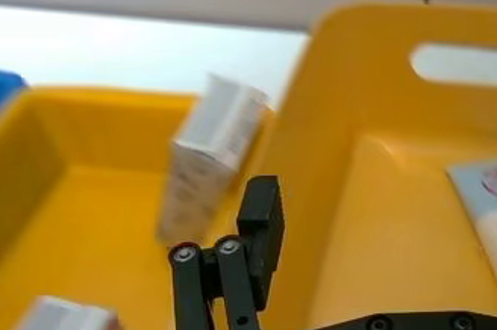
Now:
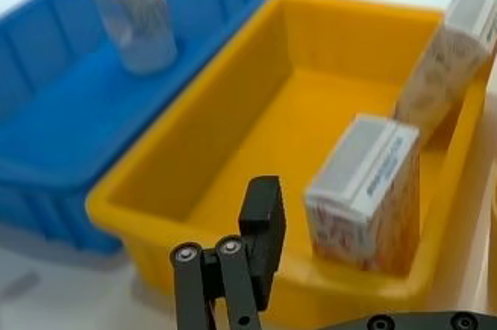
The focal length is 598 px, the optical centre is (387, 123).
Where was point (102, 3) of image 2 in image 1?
out of view
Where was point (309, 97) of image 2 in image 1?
[81, 199]
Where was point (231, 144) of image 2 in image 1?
out of view
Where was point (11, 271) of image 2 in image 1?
out of view
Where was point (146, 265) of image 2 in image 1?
out of view
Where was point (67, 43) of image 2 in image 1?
out of view
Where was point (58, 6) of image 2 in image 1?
out of view
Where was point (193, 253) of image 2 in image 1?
on the gripper
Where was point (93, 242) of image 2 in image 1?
out of view
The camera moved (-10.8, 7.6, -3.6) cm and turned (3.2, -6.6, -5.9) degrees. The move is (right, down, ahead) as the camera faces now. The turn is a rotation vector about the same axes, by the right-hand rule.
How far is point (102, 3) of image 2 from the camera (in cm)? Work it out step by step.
Same point in image 1: out of view, so can't triangulate
Depth ≈ 41.1 cm
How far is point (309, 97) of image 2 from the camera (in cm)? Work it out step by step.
Same point in image 1: (81, 199)
Lens distortion: small
With the camera's turn undone = (81, 199) rotated by (-3.2, 6.6, 5.9) degrees = (154, 201)
Parallax in x = 154 - 309 = -155 px
Pixels from centre = 154 - 387 = -233 px
Depth = (focal length · move right - pixels from centre · move ahead) / parallax = (598 · (-10.8) - (-233) · (-3.6)) / (-155) = (-6458.4 - 838.8) / (-155) = -7297.2 / (-155) = 47.1 cm
